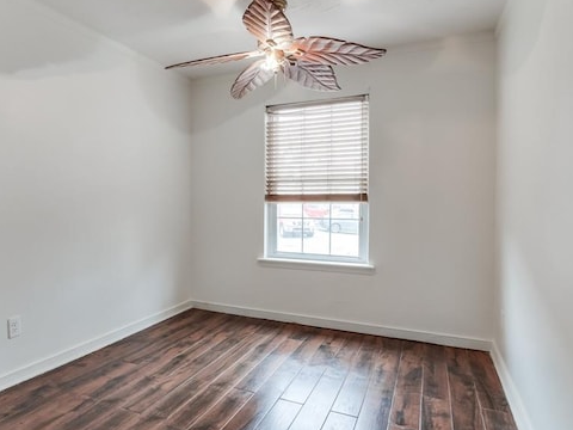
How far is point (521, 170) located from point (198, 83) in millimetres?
3063

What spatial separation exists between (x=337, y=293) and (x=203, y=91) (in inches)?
96.9

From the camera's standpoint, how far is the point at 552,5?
1623mm

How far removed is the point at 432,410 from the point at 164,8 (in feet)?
9.80

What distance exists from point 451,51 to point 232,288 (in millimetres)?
2898

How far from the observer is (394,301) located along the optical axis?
10.7ft

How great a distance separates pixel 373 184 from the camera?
3.28 metres

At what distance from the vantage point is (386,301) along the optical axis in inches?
129

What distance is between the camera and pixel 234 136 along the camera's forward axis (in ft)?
12.4

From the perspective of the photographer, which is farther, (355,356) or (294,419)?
(355,356)

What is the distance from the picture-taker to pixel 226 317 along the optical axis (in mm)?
3748

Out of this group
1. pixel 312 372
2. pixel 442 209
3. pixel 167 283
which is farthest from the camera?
pixel 167 283

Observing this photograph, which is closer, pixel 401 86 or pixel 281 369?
pixel 281 369

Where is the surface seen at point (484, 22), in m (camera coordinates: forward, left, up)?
(2.75, -1.41, 1.38)

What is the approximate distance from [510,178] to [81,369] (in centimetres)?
310

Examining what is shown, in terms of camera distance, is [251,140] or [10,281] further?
[251,140]

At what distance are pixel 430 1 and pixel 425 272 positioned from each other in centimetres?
199

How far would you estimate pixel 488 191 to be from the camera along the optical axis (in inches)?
117

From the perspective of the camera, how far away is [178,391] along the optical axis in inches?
89.7

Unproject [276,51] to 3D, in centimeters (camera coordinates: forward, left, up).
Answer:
(229, 7, 101)

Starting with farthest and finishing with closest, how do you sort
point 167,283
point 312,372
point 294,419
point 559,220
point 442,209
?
point 167,283 → point 442,209 → point 312,372 → point 294,419 → point 559,220

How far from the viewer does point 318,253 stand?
3587mm

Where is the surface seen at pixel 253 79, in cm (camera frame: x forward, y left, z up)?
(259, 23, 95)
